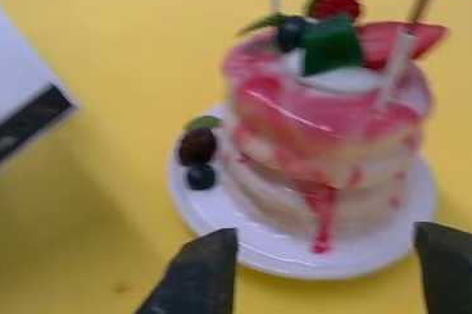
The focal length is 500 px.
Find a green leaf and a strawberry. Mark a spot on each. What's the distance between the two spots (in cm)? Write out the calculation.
Green leaf: pixel (268, 21), depth ≈ 19.9 cm
Strawberry: pixel (331, 1), depth ≈ 19.7 cm
Offset in the image plane ≈ 2.6 cm
Depth offset = 19.9 - 19.7 = 0.2 cm
Straight-line distance = √(offset in the image plane² + depth offset²) = √(2.6² + 0.2²) = 2.6 cm
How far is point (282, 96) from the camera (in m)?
0.180
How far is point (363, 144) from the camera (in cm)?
17.9
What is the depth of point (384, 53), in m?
0.181
